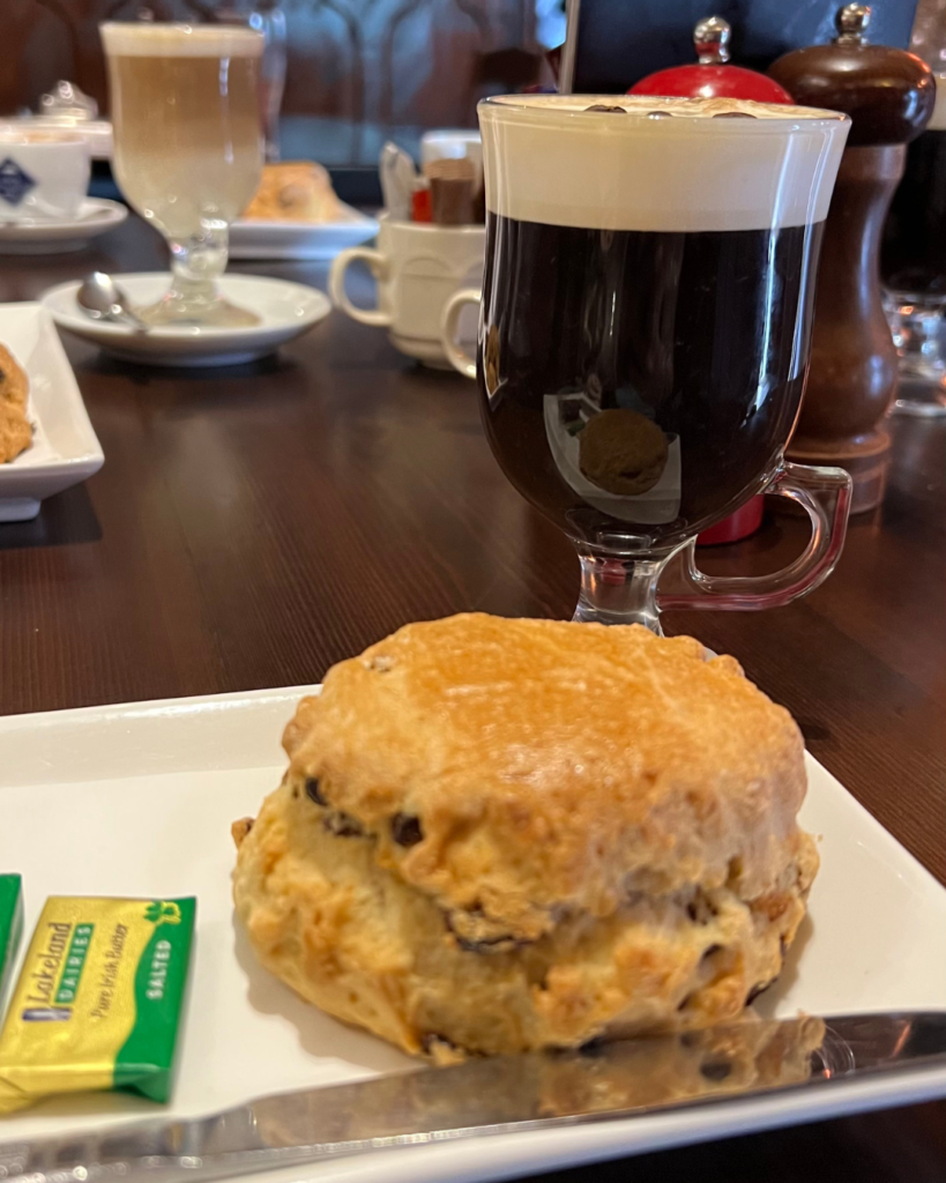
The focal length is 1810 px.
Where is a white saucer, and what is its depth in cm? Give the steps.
Position in the image: (194, 340)
Opposite edges: (57, 324), (329, 311)
Size in pixels = sqrt((329 - 57)^2 + (324 - 311)^2) = 272 px
Actual size ≈ 12.8 cm
Depth = focal length * actual size / size in pixels = 1810 * 12.8 / 272 = 85.2 cm
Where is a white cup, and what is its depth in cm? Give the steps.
Position in the image: (414, 282)
Opposite edges: (377, 325), (463, 227)
Size in pixels = sqrt((463 - 377)^2 + (325 - 227)^2) = 130 px
Actual size ≈ 6.1 cm
Depth = focal length * actual size / size in pixels = 1810 * 6.1 / 130 = 84.9 cm
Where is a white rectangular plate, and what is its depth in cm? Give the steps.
Position in the image: (299, 237)
Opposite edges: (230, 243), (377, 230)
Size in pixels = sqrt((377 - 230)^2 + (243 - 230)^2) = 148 px
Actual size ≈ 9.2 cm
Depth = focal length * actual size / size in pixels = 1810 * 9.2 / 148 = 112.5 cm
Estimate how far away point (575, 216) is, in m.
0.509
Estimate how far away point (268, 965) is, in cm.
44.6
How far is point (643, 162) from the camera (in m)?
0.497
